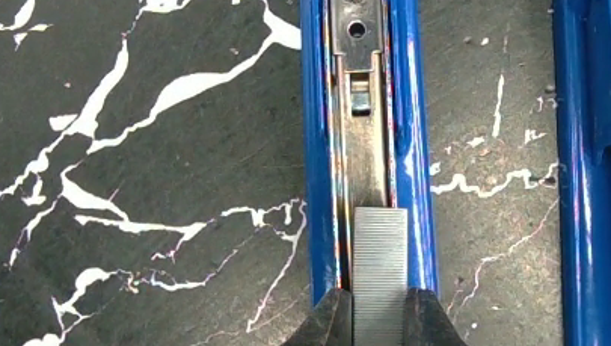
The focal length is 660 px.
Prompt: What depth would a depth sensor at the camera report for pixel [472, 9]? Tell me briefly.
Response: In camera coordinates, pixel [472, 9] has a depth of 184 mm.

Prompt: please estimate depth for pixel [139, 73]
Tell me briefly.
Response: Measured from the camera, pixel [139, 73] is 198 mm away.

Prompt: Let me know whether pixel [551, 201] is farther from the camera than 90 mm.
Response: yes

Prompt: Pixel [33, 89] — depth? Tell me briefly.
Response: Relative to the camera, pixel [33, 89] sits at a depth of 202 mm.

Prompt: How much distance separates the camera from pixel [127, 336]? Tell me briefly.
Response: From the lens, pixel [127, 336] is about 194 mm away.

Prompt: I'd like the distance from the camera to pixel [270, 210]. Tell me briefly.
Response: In this image, the depth of pixel [270, 210] is roughly 189 mm.

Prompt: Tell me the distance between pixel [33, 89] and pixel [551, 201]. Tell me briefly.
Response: Taking depth into account, pixel [33, 89] and pixel [551, 201] are 150 mm apart.

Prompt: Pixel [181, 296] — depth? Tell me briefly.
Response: Measured from the camera, pixel [181, 296] is 192 mm away.

